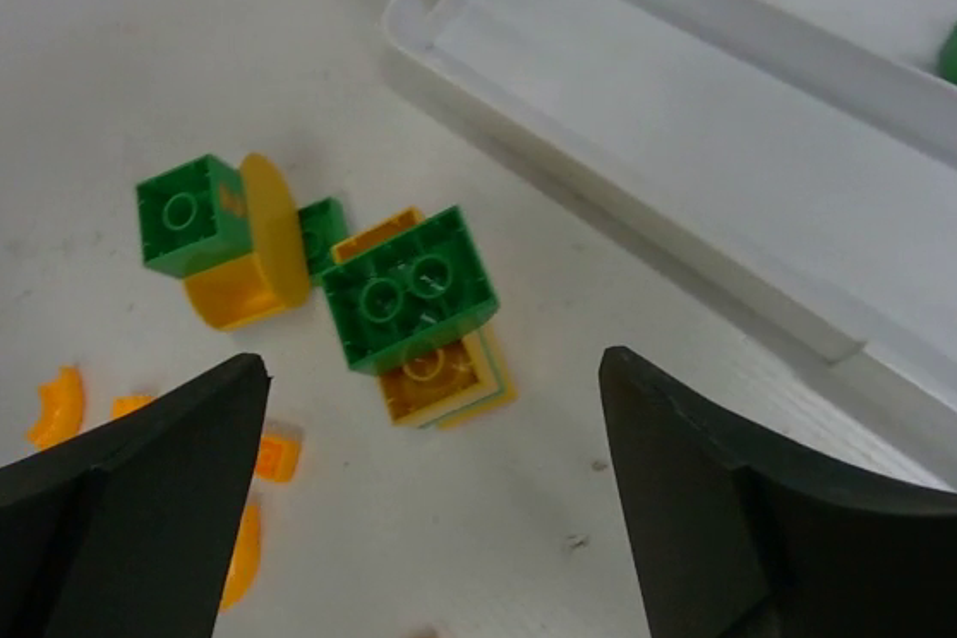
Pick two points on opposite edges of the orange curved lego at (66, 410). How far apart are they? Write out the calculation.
Real size ≈ 2.0 cm
Edges: (41, 404), (83, 414)
Apparent size = √((83 - 41)² + (414 - 404)²) = 43 px
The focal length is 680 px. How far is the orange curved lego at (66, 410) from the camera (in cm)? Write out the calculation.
Depth = focal length · real size / apparent size = 680 · 2.0 / 43 = 31.6 cm
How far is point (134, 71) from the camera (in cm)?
34.6
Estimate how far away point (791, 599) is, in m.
0.066
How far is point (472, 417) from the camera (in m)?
0.248
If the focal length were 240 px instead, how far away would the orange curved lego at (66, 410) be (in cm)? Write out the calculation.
Depth = focal length · real size / apparent size = 240 · 2.0 / 43 = 11.2 cm
